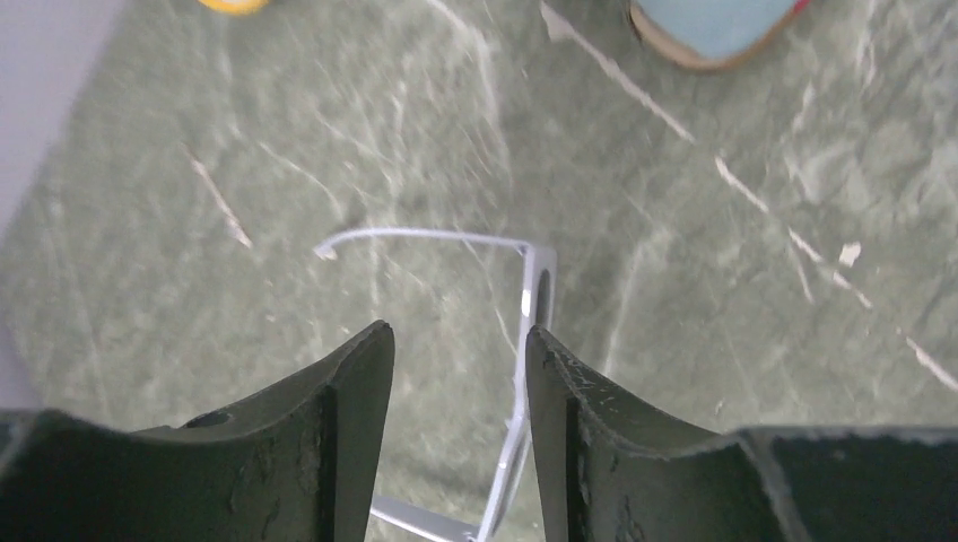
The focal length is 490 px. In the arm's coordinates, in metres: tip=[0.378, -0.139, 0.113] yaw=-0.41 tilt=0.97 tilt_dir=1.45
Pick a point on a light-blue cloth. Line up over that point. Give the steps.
Light-blue cloth: pixel (716, 27)
Where the gripper would land: (543, 315)
Gap right in the image ≈ 0.077 m
Gap up in the image ≈ 0.119 m
Image right, in the arm's axes = (cos(yaw), sin(yaw)) = (cos(-0.41), sin(-0.41)) = (0.917, -0.399)
Image up, in the arm's axes = (-sin(yaw), cos(yaw)) = (0.399, 0.917)
Move = gap right * image right + gap up * image up = 0.077 * (0.917, -0.399) + 0.119 * (0.399, 0.917) = (0.118, 0.078) m
Goal = tip + move = (0.378, -0.139) + (0.118, 0.078) = (0.496, -0.061) m
Length of the move = sqrt(0.118^2 + 0.078^2) = 0.141 m
Lined up before the move (within 0.02 m)? 0.141 >= 0.02, so no
